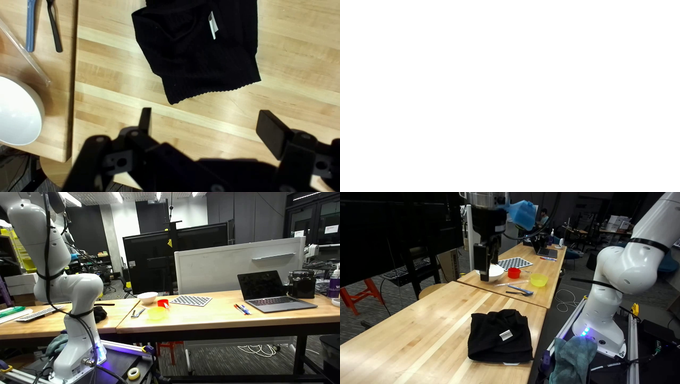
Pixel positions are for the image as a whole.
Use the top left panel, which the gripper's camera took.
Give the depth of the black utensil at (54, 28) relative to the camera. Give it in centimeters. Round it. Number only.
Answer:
43
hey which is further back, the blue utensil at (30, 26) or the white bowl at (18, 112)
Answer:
white bowl
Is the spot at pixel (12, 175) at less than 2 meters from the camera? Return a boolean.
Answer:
true
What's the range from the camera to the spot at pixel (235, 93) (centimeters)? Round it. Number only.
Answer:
43
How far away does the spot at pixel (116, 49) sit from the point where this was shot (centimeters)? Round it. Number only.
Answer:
43
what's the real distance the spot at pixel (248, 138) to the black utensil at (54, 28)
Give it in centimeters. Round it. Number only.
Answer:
51
